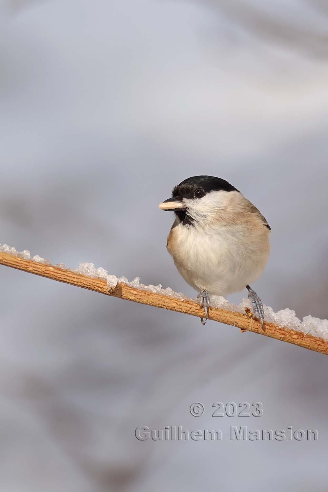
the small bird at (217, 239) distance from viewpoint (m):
0.301
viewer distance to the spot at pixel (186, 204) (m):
0.306
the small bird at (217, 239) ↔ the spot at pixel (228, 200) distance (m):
0.024
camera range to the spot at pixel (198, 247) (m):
0.302
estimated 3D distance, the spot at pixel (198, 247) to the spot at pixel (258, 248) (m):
0.031
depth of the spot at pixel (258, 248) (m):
0.311
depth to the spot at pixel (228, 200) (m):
0.314
